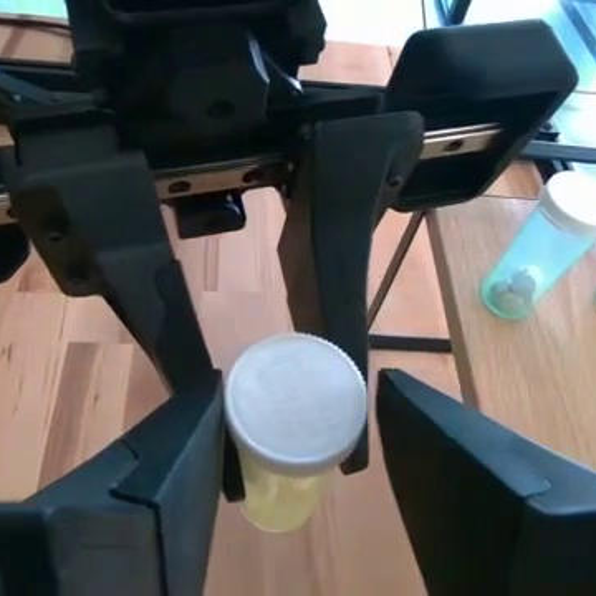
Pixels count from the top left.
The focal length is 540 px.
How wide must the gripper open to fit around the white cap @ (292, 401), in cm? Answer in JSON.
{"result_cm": 2.6}

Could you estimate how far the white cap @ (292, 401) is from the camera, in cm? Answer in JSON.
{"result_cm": 9.8}

